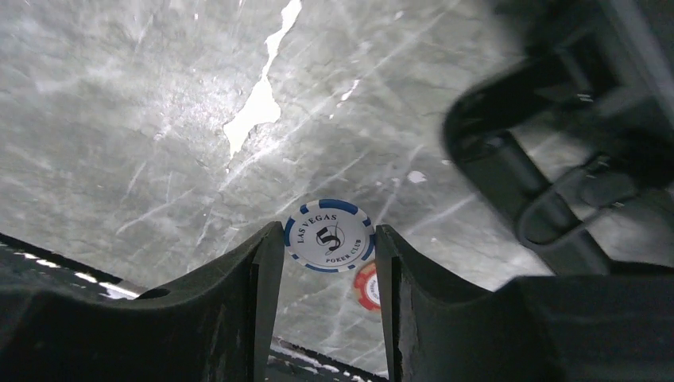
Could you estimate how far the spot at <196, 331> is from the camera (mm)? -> 61 mm
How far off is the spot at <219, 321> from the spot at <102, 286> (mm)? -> 173 mm
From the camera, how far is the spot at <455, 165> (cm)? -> 15.5 cm
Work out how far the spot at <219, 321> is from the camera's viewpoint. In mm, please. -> 72 mm
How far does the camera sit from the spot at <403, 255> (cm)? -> 10.2 cm
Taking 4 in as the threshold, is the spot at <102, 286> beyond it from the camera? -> yes
